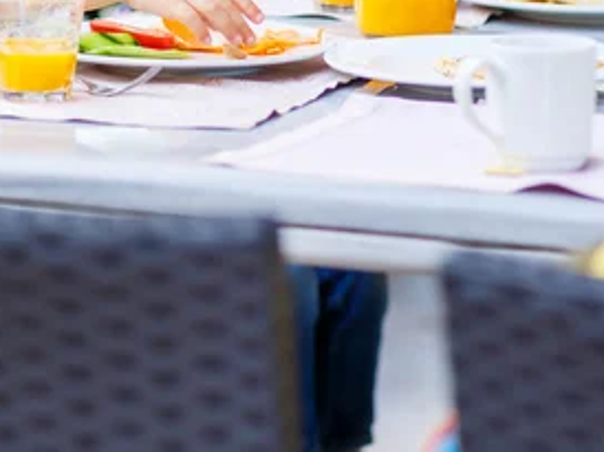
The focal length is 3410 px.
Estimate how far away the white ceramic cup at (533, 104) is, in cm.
212.7
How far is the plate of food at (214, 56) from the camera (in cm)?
267.3
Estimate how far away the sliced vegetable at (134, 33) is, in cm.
270.8
